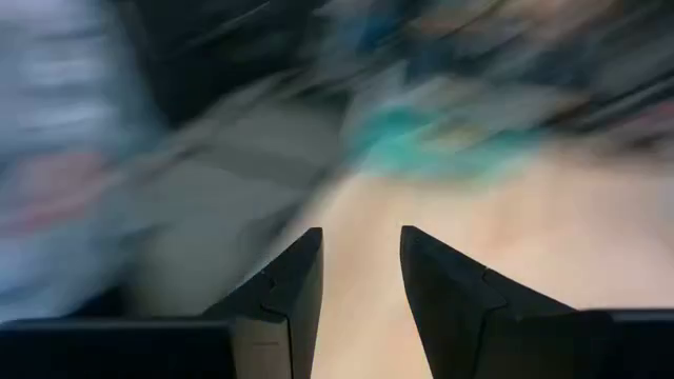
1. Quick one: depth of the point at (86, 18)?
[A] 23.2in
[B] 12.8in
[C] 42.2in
[A] 23.2in
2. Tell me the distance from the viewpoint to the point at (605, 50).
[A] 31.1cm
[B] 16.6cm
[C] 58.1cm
[C] 58.1cm
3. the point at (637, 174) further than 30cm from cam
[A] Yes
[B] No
[A] Yes
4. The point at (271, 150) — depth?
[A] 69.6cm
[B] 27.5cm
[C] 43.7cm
[A] 69.6cm
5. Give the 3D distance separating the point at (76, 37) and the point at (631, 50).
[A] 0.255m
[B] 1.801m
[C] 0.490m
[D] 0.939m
[D] 0.939m
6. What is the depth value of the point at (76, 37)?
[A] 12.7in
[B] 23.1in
[B] 23.1in
